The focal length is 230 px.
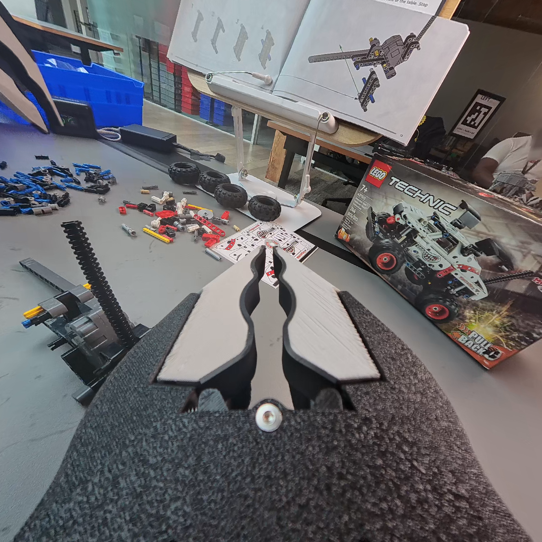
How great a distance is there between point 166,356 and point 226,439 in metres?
0.032

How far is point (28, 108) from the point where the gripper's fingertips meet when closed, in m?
0.339

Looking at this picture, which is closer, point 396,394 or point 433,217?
point 396,394

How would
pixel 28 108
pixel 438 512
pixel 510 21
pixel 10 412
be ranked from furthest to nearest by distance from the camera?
pixel 510 21
pixel 28 108
pixel 10 412
pixel 438 512

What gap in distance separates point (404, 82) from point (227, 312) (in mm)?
342

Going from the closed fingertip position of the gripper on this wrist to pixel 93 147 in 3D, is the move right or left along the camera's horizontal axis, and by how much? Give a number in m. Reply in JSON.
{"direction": "left", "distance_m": 0.353}

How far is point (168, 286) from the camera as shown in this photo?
0.233 meters

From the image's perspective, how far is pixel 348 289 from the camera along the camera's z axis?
0.983 feet

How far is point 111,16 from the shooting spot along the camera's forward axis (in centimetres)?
399.8

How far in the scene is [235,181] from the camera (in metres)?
0.483

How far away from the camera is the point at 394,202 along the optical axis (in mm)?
302

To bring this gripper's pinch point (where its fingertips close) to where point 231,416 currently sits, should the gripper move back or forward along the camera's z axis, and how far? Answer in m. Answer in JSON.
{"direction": "back", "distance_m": 0.101}

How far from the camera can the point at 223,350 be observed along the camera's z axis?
7.1cm

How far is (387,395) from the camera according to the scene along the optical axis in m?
0.060

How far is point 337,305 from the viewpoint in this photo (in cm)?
8.9

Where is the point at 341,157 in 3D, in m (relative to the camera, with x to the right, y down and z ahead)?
(0.485, -0.785, 1.571)

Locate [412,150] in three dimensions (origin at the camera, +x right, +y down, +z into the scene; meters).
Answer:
(1.216, -1.041, 1.961)

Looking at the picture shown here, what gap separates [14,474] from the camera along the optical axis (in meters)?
0.116

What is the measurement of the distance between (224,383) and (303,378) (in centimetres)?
2.4

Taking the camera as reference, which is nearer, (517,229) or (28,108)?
(517,229)

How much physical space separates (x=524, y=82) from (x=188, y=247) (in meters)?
3.909

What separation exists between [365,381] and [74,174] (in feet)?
1.573

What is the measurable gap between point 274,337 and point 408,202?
9.37 inches

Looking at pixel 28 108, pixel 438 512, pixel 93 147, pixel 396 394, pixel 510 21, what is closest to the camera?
pixel 438 512

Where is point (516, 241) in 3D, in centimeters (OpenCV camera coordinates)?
(22.9, -2.8, 21.2)

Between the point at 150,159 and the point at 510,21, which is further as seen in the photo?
the point at 510,21

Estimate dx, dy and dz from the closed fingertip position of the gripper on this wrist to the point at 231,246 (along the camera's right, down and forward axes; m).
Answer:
(-0.054, -0.019, 0.159)
